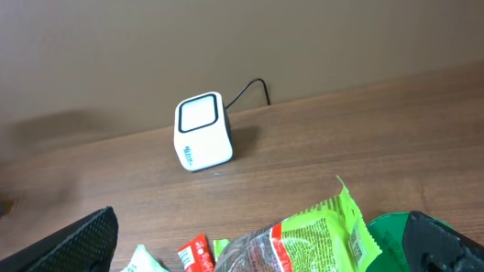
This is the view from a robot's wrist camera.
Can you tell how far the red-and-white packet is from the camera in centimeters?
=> It's 33.0 cm away.
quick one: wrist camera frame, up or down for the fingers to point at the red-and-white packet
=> Go down to aim at the red-and-white packet.
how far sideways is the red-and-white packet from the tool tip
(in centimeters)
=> 7.4 cm to the left, more or less.
